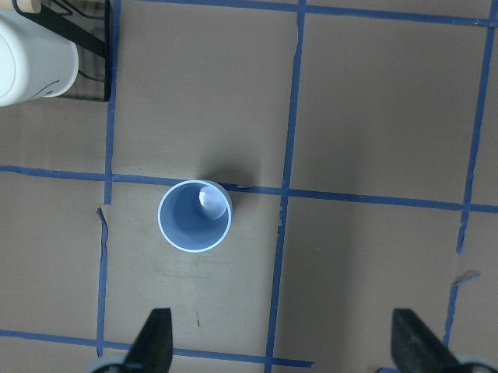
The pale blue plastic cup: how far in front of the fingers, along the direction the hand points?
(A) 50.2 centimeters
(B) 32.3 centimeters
B

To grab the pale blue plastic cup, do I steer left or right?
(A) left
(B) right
A

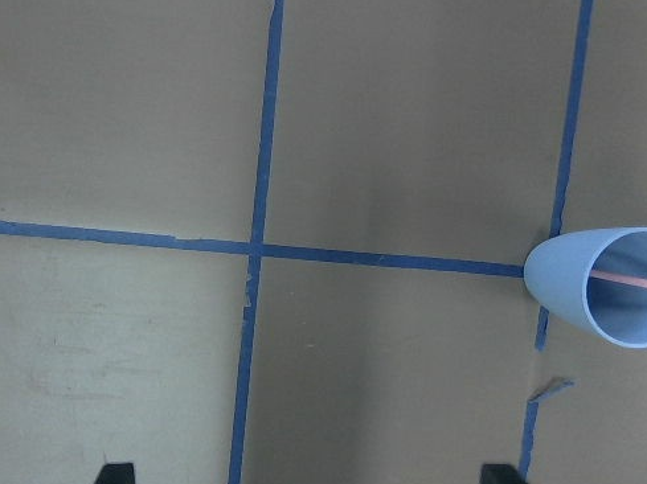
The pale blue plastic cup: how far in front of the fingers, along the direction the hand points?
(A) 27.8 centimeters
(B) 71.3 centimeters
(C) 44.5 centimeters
A

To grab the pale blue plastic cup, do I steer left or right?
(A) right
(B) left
A

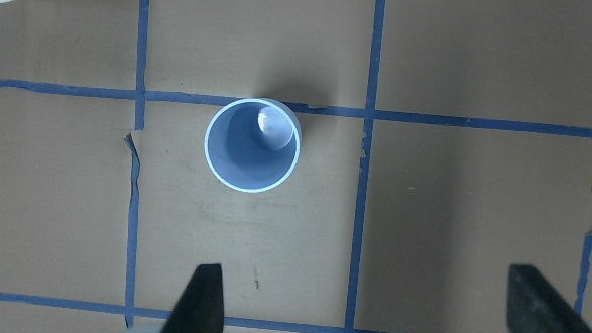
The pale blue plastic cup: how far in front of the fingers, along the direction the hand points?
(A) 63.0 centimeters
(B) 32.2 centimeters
B

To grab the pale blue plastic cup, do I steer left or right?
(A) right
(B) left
B

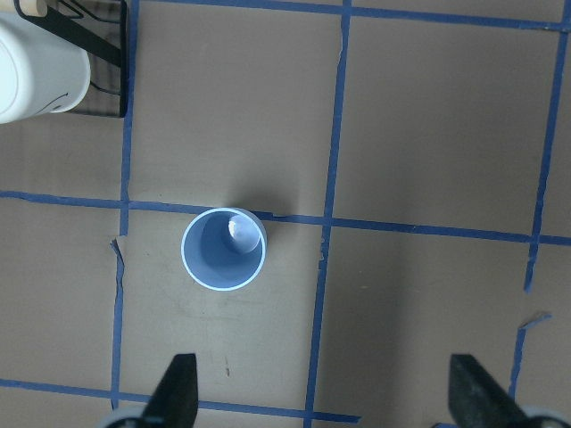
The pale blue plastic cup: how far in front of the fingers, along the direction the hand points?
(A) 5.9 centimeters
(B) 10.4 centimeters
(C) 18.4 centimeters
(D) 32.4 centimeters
D

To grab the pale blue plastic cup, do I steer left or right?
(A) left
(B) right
A

